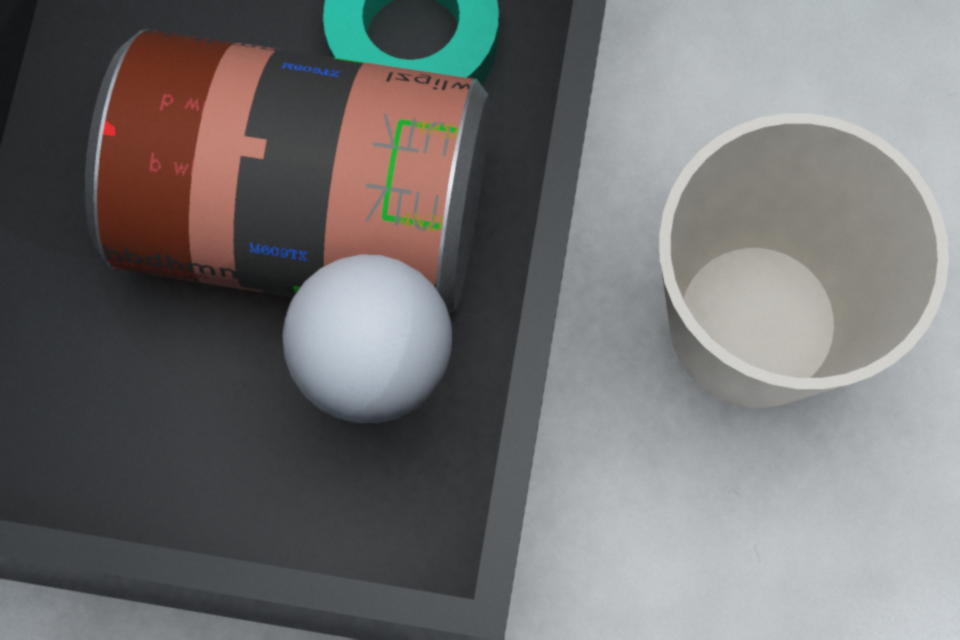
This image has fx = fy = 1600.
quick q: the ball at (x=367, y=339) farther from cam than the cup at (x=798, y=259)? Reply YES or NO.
NO
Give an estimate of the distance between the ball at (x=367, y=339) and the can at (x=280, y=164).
approximately 2.5 inches
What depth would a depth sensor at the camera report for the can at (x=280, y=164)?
approximately 17.9 inches
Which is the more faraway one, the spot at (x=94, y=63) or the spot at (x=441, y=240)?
the spot at (x=94, y=63)
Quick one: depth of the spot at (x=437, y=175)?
approximately 17.8 inches
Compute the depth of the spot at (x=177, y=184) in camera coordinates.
approximately 18.0 inches
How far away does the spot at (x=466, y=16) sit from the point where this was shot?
approximately 20.6 inches
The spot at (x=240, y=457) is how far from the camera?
approximately 20.0 inches
